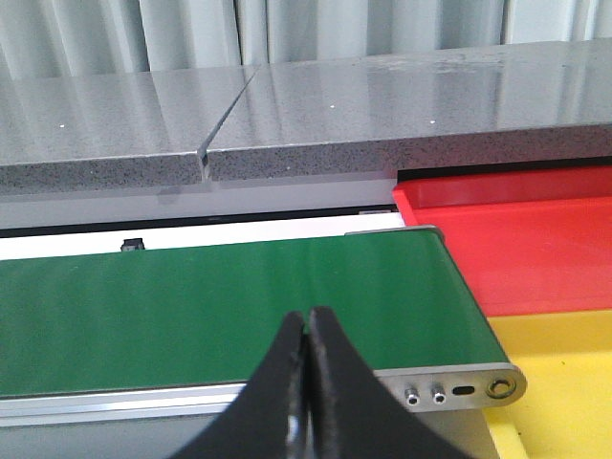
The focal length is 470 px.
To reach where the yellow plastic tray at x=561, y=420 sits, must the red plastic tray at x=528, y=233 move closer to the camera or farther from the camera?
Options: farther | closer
closer
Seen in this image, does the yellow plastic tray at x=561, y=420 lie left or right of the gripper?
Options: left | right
right
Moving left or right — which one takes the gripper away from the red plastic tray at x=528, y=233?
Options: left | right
left
